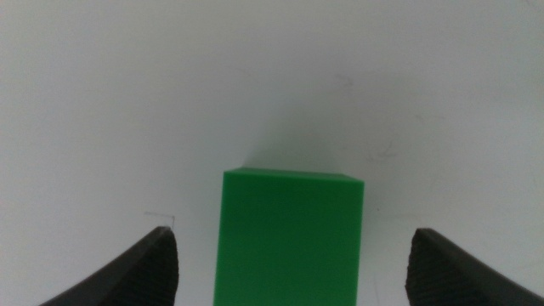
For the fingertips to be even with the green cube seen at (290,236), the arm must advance 1.4 cm.
